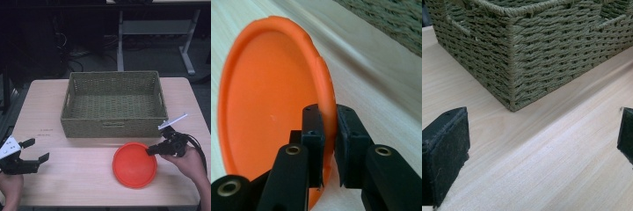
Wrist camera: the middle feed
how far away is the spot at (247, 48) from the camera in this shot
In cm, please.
15
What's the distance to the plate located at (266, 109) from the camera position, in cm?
15
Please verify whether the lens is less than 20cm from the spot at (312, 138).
yes
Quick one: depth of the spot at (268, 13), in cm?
23
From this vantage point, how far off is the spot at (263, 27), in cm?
12
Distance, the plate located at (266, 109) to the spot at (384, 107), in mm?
93
